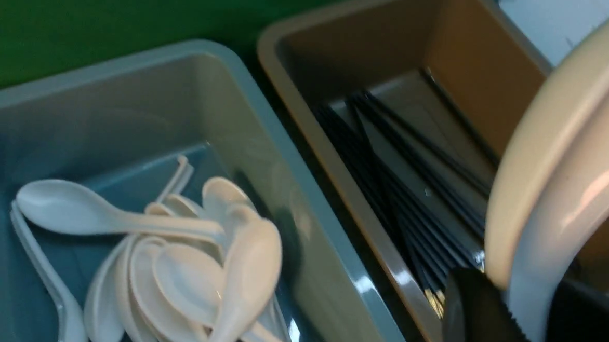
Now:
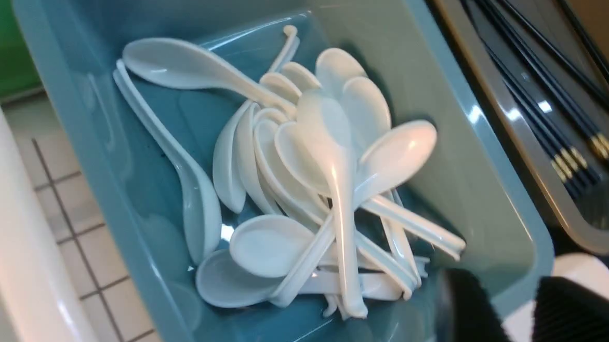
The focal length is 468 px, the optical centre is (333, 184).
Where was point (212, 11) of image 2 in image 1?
[108, 151]
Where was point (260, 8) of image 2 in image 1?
[160, 145]
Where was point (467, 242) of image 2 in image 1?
out of view
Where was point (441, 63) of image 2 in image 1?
[305, 189]
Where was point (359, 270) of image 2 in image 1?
out of view
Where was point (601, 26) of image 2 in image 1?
[503, 141]
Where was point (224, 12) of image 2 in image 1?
[122, 151]
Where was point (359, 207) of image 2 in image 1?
[239, 341]
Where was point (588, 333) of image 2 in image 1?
on the gripper
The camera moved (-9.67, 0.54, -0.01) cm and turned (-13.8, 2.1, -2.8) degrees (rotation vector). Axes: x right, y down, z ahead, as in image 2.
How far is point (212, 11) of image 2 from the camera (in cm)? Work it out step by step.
Same point in image 1: (108, 151)
Lens distortion: small
Corrected for the turn = (108, 151) rotated by (13.8, -2.1, 2.8) degrees = (79, 19)
Parallax in x = 79 − 212 = -133 px
Pixels from centre = 79 − 333 = -254 px
Depth = (focal length × move right − pixels from centre × move ahead) ÷ parallax = (468 × (-9.67) − (-254) × (-0.01)) ÷ (-133) = (-4525.56 − 2.54) ÷ (-133) = -4528.1 ÷ (-133) = 34.0 cm
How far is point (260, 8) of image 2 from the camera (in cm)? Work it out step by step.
Same point in image 1: (160, 145)
Lens distortion: small
Corrected for the turn = (160, 145) rotated by (13.8, -2.1, 2.8) degrees = (135, 16)
Parallax in x = 135 − 260 = -125 px
Pixels from centre = 135 − 333 = -198 px
Depth = (focal length × move right − pixels from centre × move ahead) ÷ parallax = (468 × (-9.67) − (-198) × (-0.01)) ÷ (-125) = (-4525.56 − 1.98) ÷ (-125) = -4527.54 ÷ (-125) = 36.2 cm
